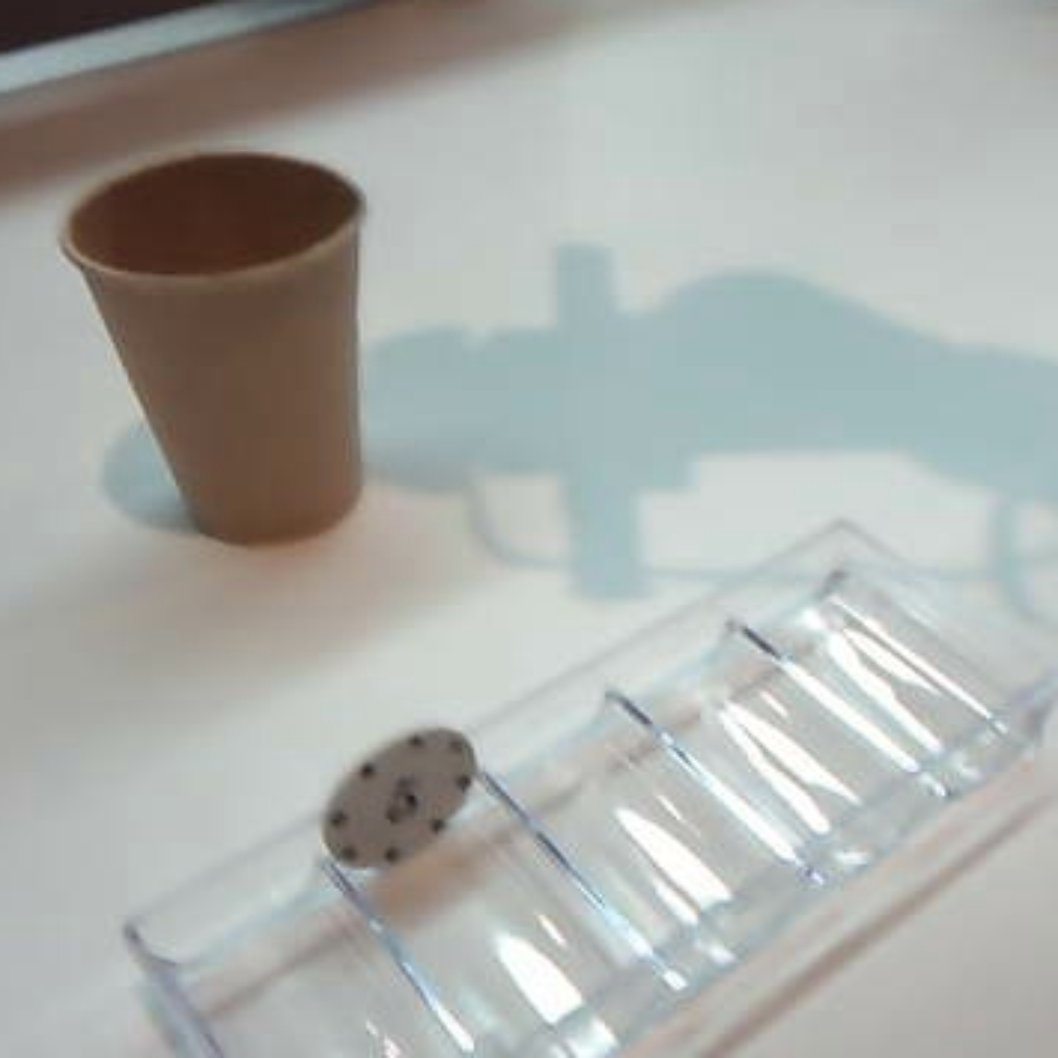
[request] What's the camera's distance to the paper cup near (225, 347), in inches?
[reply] 13.3 in
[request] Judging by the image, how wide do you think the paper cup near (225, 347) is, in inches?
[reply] 2.4 in
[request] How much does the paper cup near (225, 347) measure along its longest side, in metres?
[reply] 0.107 m
